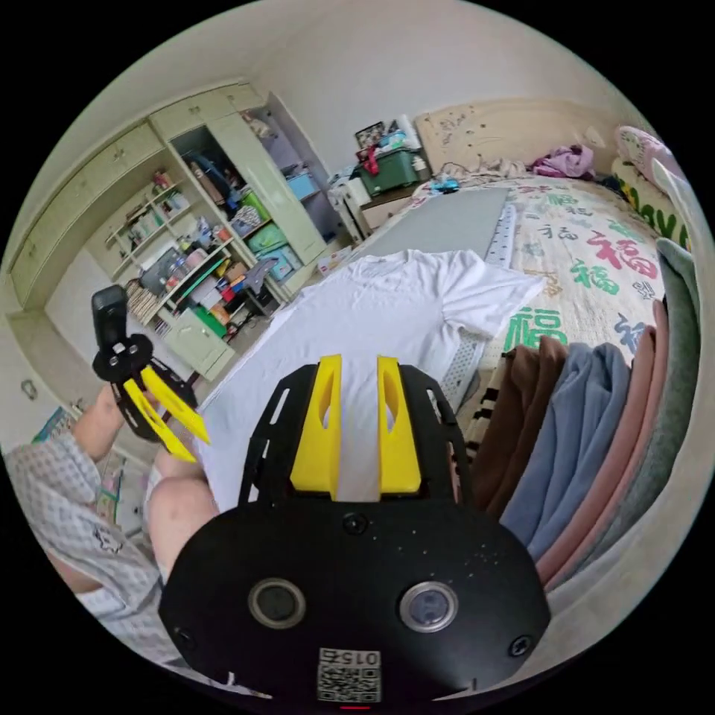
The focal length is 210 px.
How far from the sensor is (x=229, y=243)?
173.4 centimetres

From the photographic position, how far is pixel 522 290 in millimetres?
297

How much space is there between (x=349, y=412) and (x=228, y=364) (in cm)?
209.0

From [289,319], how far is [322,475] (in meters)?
0.617

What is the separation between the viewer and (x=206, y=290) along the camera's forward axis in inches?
74.94

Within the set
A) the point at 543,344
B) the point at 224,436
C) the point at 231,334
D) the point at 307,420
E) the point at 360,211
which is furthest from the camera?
the point at 231,334

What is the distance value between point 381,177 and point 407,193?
0.378m

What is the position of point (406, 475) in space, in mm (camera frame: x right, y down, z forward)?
(16, 36, 61)

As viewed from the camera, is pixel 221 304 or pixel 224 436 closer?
pixel 224 436

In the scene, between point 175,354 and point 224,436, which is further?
point 175,354

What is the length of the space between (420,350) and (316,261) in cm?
245.7

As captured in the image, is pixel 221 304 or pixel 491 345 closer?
pixel 491 345

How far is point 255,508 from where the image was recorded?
47 mm

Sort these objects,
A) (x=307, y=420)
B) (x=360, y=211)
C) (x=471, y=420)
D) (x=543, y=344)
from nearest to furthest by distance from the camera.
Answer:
1. (x=307, y=420)
2. (x=543, y=344)
3. (x=471, y=420)
4. (x=360, y=211)

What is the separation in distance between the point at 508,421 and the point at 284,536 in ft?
0.723

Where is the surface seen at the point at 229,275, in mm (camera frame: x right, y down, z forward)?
(-1344, -920, 1899)

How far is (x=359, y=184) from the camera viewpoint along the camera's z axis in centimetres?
156.0

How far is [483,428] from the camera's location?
20.6 centimetres

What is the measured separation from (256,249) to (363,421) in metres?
2.416

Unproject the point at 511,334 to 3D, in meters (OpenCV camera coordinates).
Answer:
(0.233, -0.041, 0.263)

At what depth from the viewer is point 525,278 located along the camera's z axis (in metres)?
0.309

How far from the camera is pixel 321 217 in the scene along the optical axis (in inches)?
97.09

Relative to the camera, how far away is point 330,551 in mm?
38
